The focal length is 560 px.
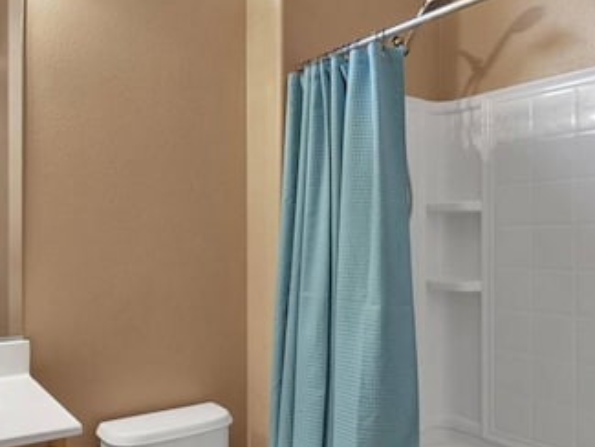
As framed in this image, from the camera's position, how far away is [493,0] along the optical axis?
7.46ft

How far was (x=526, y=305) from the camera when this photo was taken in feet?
6.84

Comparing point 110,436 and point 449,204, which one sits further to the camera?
point 449,204

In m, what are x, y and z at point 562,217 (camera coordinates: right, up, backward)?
(0.91, 0.02, -2.00)

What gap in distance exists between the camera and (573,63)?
202 centimetres

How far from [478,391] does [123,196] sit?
4.97 feet

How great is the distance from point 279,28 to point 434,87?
0.81 meters

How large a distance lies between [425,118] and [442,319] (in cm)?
83

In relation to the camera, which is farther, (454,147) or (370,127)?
(454,147)

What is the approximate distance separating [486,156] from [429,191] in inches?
9.9

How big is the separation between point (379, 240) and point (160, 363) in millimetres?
877

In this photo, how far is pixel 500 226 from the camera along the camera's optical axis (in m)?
2.17

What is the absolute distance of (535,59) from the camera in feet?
6.99

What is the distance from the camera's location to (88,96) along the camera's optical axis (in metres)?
1.76

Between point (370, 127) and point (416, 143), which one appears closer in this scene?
point (370, 127)

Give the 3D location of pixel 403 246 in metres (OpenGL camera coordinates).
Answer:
(0.29, -0.07, -1.58)

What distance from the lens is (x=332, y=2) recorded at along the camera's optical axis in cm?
211

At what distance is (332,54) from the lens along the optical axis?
1.71 m

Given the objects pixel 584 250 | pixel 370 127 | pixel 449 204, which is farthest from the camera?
pixel 449 204

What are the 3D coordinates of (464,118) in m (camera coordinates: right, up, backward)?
(0.66, 0.42, -2.33)

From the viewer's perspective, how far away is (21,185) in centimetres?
161

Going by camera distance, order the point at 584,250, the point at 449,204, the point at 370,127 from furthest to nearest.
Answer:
the point at 449,204, the point at 584,250, the point at 370,127

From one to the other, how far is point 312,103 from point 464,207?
83 cm
